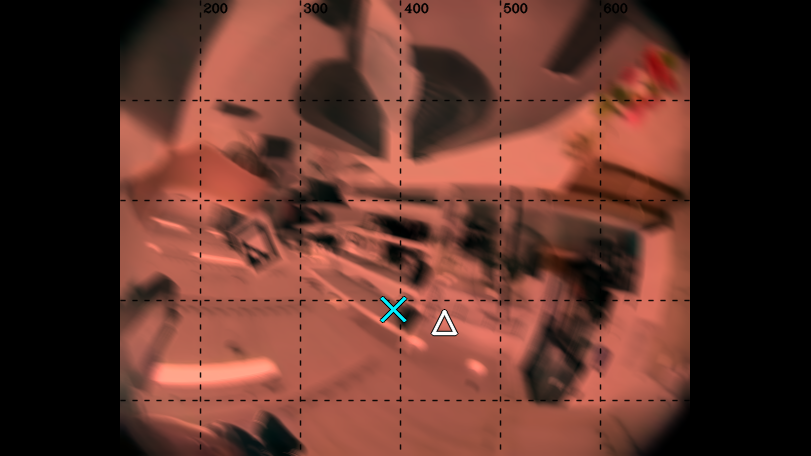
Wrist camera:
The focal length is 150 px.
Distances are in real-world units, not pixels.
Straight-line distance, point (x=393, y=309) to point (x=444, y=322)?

approx. 5.96 meters

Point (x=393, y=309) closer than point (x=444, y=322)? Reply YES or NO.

YES

